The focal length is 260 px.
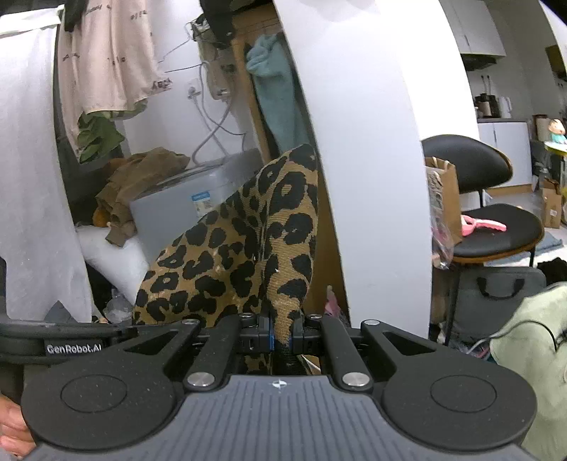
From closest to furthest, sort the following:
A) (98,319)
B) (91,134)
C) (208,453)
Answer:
1. (208,453)
2. (91,134)
3. (98,319)

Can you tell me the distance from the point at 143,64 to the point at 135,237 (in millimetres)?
715

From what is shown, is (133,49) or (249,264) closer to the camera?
(249,264)

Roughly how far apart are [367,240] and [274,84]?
0.55m

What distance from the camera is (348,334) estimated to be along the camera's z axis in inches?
3.22

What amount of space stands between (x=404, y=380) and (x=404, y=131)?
1.796ft

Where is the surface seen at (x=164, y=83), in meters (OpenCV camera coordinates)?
(-0.344, -0.463, 0.629)

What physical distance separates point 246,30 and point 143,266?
1.03m

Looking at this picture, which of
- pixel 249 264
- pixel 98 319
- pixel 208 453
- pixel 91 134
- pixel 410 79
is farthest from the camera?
pixel 98 319

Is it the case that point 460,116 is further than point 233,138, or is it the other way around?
point 233,138

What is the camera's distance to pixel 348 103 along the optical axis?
1.595 ft

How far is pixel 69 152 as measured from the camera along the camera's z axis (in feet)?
3.23

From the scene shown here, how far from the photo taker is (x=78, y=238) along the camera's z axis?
971 mm

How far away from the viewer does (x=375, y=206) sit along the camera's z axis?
563 mm

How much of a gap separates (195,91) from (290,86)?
716 mm

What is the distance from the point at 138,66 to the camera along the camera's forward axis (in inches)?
21.94

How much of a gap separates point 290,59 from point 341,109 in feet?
1.08

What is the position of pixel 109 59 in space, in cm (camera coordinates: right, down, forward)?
(-50.3, -53.2, 51.7)

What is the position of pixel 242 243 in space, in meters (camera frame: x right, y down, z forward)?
(-0.023, 0.002, 0.162)

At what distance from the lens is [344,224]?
60.5 centimetres

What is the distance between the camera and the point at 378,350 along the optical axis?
0.225ft

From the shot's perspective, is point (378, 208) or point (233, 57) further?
point (233, 57)

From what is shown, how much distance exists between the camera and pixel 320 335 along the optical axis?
8.8 cm
